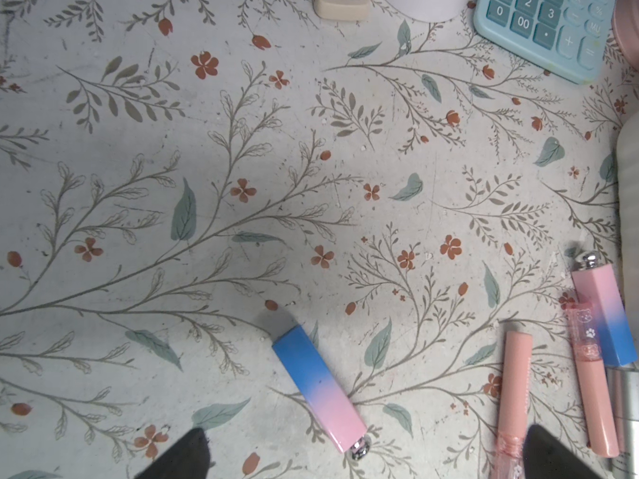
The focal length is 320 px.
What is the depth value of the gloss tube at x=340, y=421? 0.175 m.
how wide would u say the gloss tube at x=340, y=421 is 0.019 m.
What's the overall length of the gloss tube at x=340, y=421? 0.079 m.
